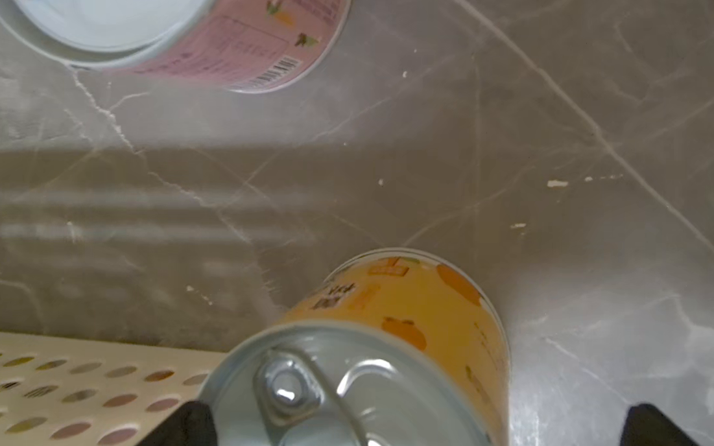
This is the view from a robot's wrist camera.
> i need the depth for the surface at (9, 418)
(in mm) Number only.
139
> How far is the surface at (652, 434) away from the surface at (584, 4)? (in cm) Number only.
11.0
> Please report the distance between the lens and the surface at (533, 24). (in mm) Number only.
128
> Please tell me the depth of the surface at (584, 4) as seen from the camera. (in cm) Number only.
12.3
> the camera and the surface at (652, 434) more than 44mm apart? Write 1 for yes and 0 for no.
1
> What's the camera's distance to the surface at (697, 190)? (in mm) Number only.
122
